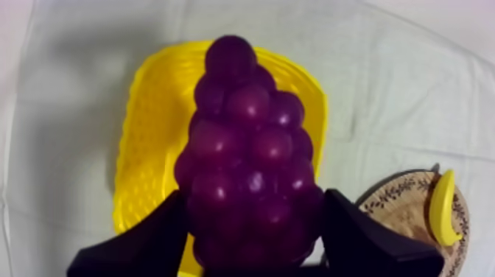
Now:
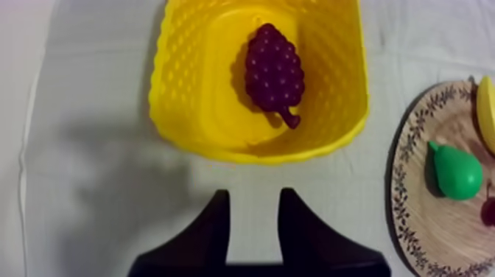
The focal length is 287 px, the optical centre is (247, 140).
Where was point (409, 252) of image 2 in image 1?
out of view
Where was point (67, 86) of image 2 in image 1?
[39, 135]
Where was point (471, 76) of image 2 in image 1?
[436, 165]
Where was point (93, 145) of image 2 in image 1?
[67, 199]
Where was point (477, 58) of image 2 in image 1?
[451, 143]
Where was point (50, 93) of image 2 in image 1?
[24, 138]
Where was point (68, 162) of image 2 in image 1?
[45, 208]
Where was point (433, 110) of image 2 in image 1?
[385, 202]
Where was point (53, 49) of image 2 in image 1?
[24, 90]
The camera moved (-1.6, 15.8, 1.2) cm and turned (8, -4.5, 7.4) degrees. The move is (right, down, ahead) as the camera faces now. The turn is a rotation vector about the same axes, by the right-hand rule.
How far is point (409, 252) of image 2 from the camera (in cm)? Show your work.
In image 1: out of view, so can't triangulate
Estimated depth ≈ 31.2 cm
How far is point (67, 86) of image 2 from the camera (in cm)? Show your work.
In image 1: (39, 135)
Lens distortion: too large to triangulate
Estimated depth ≈ 34.8 cm
